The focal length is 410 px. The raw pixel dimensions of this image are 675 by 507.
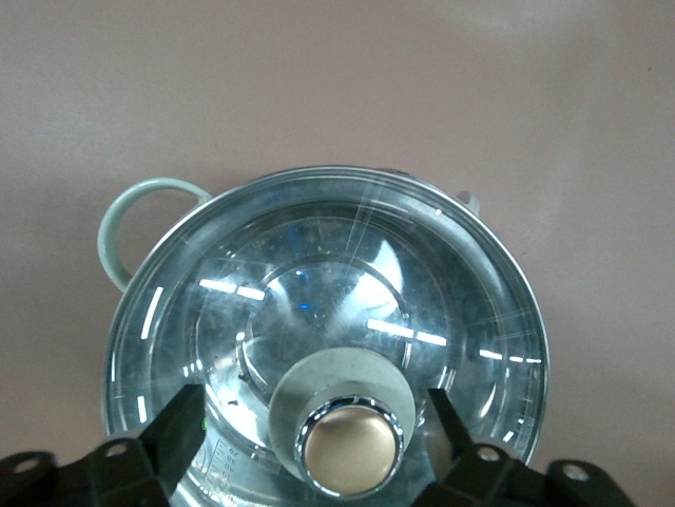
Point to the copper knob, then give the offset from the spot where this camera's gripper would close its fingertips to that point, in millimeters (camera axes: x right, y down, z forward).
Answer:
[350,448], offset (14, 13, -4)

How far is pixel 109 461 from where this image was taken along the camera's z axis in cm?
10.2

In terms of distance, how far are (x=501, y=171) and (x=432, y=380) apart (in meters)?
0.192

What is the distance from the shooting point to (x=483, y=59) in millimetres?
353

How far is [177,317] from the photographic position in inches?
9.10

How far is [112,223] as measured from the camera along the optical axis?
0.704 ft

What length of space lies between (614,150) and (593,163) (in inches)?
0.93

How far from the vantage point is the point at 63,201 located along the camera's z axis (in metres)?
0.326

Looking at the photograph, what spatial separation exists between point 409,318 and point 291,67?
8.88 inches

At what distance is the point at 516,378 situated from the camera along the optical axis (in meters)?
0.243

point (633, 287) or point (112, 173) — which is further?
point (633, 287)

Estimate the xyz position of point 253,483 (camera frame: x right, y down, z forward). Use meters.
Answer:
(-0.058, 0.149, 0.269)

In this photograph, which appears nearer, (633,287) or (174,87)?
(174,87)

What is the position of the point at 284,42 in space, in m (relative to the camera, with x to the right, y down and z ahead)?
(-0.047, -0.177, 0.335)

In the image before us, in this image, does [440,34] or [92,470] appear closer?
[92,470]

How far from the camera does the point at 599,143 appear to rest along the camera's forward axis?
370mm

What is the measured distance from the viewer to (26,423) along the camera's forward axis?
0.334 m

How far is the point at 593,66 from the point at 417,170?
188 mm
